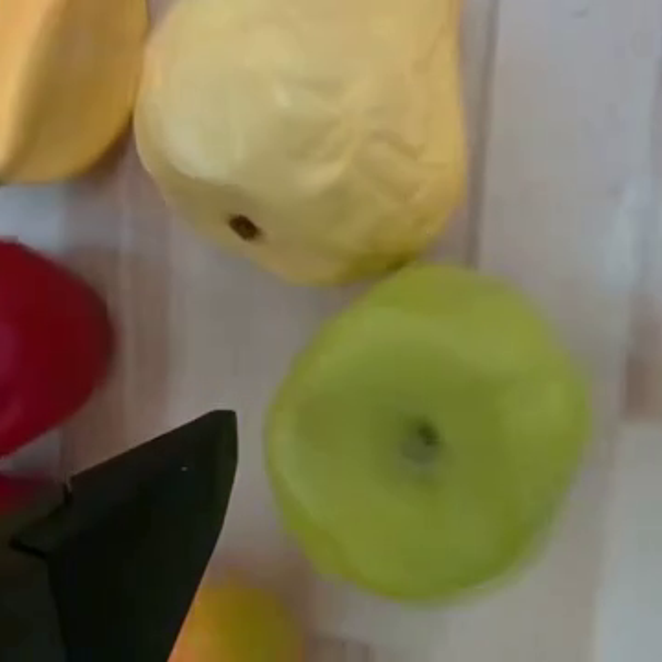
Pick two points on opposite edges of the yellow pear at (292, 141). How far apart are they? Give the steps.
Actual size: about 7.0 cm
Edges: (138, 141), (464, 141)
Apparent size = 464 - 138 = 326 px
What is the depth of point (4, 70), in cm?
13.8
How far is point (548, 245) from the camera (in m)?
0.17
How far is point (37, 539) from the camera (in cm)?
6.1
